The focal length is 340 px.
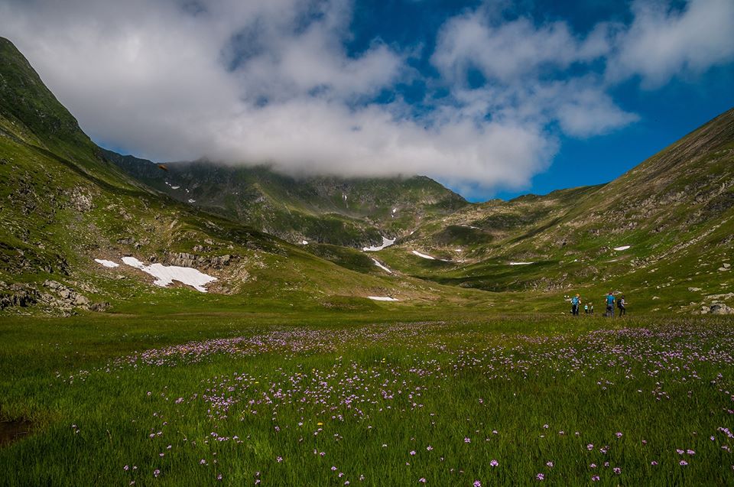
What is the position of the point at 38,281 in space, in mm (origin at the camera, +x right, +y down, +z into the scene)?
(-60201, 7008, 62969)

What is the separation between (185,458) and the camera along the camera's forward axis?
5320mm

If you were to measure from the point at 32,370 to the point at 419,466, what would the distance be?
603 inches

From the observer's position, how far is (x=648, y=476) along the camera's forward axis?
13.6ft

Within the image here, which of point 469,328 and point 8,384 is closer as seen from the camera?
point 8,384

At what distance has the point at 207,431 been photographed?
260 inches

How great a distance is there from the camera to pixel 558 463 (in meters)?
4.58

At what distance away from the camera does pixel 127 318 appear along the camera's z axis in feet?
179

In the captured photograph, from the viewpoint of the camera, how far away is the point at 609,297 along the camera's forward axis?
39.7m

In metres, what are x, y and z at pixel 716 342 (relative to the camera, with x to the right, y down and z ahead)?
(13.37, 3.81, 13.16)

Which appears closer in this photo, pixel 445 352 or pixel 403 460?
pixel 403 460

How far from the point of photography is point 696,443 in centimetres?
496

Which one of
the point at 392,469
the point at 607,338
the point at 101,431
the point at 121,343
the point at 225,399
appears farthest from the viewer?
the point at 121,343

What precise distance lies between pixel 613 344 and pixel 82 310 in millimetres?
78268

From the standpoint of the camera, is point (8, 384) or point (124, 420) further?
point (8, 384)

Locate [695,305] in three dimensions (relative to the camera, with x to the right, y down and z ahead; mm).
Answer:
(46577, 8784, 48719)

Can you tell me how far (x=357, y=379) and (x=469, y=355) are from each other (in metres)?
5.53

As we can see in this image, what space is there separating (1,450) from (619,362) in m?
14.7

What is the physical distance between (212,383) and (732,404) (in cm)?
1212

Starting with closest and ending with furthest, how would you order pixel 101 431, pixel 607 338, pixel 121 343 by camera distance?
pixel 101 431, pixel 607 338, pixel 121 343

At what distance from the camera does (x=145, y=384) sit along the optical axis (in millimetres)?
10203

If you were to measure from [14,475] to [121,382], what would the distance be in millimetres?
6680

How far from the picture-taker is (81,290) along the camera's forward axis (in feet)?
246
